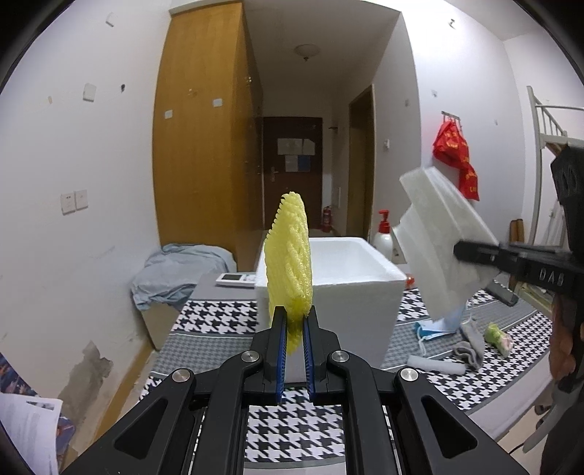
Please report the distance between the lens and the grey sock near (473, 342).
The camera is 0.290 m from the grey sock near (473, 342).
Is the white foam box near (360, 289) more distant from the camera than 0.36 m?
Nope
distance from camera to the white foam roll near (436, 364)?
Looks like 0.275 m.
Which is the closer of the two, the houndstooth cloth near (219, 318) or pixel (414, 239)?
Pixel (414, 239), I think.
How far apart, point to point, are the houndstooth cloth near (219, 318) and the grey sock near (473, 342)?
0.503 m
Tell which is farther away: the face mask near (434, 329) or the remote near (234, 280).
The more distant is the remote.
